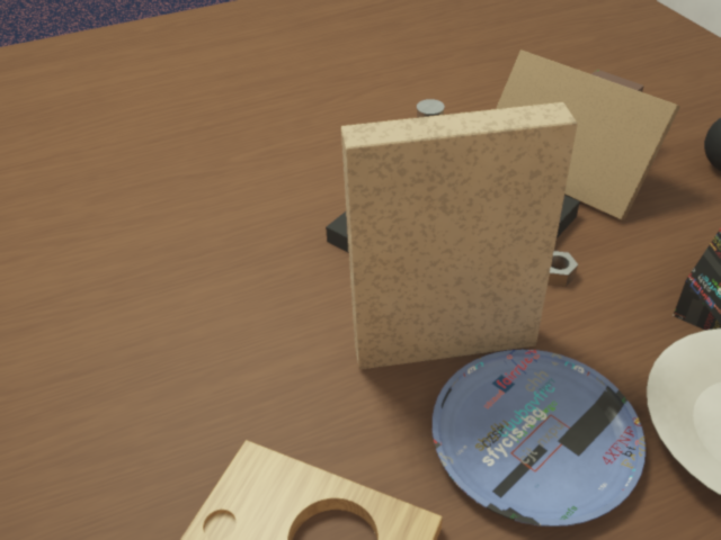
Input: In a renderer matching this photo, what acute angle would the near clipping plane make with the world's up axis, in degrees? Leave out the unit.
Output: 43
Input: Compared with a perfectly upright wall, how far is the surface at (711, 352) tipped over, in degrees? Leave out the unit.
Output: 61
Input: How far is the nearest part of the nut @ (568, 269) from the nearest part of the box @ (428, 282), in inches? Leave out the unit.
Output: 1.8
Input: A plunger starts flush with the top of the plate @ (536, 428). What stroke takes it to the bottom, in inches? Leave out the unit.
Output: 0.3
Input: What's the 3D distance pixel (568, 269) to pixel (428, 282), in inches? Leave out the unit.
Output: 6.0
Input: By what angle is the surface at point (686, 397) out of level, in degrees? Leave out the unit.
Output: 29
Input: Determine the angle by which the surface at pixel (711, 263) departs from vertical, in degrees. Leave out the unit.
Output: 51
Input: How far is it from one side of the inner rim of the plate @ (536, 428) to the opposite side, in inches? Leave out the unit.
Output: 4.9
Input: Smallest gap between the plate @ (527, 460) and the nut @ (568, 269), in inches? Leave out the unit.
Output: 3.1
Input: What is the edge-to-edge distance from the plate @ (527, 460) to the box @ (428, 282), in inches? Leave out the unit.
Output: 0.4
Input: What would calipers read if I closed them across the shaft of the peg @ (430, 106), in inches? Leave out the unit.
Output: 0.9
